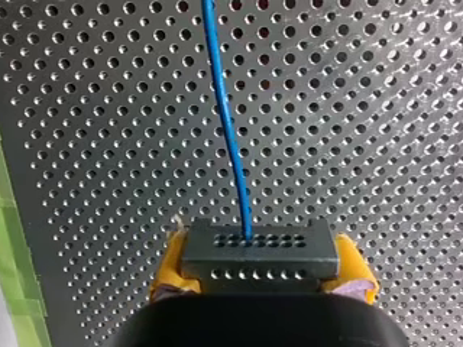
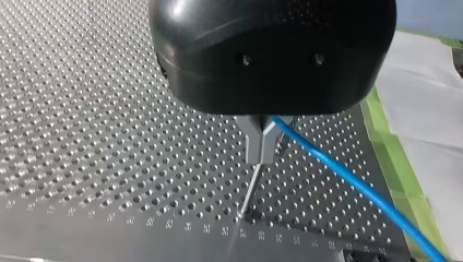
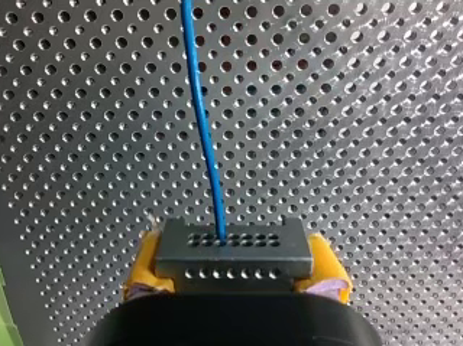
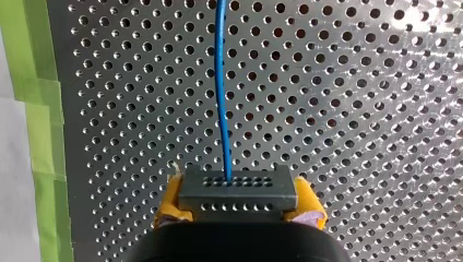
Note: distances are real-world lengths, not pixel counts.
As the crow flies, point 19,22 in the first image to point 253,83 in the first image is 18.6 centimetres.
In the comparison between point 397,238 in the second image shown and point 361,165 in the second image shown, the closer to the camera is point 397,238 in the second image shown.
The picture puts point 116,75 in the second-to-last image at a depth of 35.3 centimetres.
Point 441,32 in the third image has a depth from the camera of 33.5 centimetres.
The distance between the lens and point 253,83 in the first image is 35.5 centimetres.
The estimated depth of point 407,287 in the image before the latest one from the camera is 47.5 centimetres.
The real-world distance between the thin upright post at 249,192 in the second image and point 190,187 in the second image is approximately 8.0 centimetres.
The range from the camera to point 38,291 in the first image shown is 48.0 centimetres.
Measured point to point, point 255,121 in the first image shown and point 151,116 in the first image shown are 8.9 centimetres apart.
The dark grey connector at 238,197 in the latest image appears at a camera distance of 11.3 centimetres.
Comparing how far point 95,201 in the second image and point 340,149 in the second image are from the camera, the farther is point 340,149 in the second image.
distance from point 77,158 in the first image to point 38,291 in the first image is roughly 17.7 centimetres
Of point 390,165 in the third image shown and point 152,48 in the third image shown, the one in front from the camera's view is point 152,48 in the third image shown.
